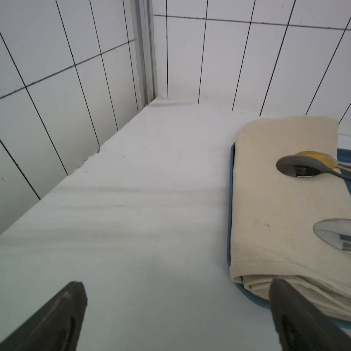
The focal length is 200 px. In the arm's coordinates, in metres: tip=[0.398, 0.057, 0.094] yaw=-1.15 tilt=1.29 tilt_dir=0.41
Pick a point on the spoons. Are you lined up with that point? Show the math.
Spoons: at (346, 241)
Going straight down, the gripper lands at: (166, 329)
Gap right in the image: about 0.171 m
Gap up in the image: about 0.062 m
Image right, in the arm's axes = (cos(yaw), sin(yaw)) = (cos(-1.15), sin(-1.15)) = (0.408, -0.913)
Image up, in the arm's axes = (-sin(yaw), cos(yaw)) = (0.913, 0.408)
Move = gap right * image right + gap up * image up = 0.171 * (0.408, -0.913) + 0.062 * (0.913, 0.408) = (0.126, -0.131) m
Target = tip + move = (0.398, 0.057) + (0.126, -0.131) = (0.524, -0.074) m
Length of the move = sqrt(0.126^2 + (-0.131)^2) = 0.182 m
Lined up (within 0.02 m)? 0.182 >= 0.02, so no
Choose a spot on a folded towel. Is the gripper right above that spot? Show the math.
Folded towel: at (276, 197)
Going straight down, the gripper lands at: (166, 329)
Gap right in the image: about 0.125 m
Gap up in the image: about 0.115 m
Image right, in the arm's axes = (cos(yaw), sin(yaw)) = (cos(-1.15), sin(-1.15)) = (0.408, -0.913)
Image up, in the arm's axes = (-sin(yaw), cos(yaw)) = (0.913, 0.408)
Move = gap right * image right + gap up * image up = 0.125 * (0.408, -0.913) + 0.115 * (0.913, 0.408) = (0.156, -0.067) m
Target = tip + move = (0.398, 0.057) + (0.156, -0.067) = (0.554, -0.010) m
Length of the move = sqrt(0.156^2 + (-0.067)^2) = 0.170 m
Lined up (within 0.02 m)? 0.170 >= 0.02, so no
